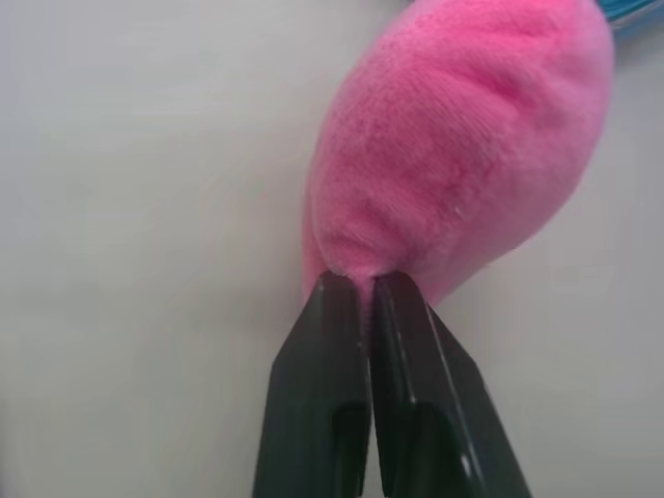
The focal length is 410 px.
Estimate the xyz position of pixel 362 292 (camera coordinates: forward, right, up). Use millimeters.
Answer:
(81, 6, -8)

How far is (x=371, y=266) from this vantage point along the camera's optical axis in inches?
3.22

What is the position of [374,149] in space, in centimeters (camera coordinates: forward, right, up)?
(7.7, 0.8, 1.9)

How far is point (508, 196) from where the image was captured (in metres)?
0.078

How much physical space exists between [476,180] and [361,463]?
52 millimetres

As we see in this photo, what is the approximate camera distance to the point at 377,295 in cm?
7.7

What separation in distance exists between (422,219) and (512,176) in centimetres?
1.8

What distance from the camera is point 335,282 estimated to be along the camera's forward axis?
7.5 cm

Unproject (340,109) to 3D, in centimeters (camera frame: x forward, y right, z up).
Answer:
(8.0, 0.2, 2.8)

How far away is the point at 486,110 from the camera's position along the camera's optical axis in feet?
0.232

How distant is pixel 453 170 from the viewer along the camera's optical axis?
0.075m

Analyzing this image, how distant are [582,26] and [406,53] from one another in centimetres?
3.3

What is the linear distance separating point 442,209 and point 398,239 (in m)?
0.010

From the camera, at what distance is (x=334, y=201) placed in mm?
83

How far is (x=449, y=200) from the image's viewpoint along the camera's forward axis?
7.8 cm

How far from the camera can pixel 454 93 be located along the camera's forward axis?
0.071 metres
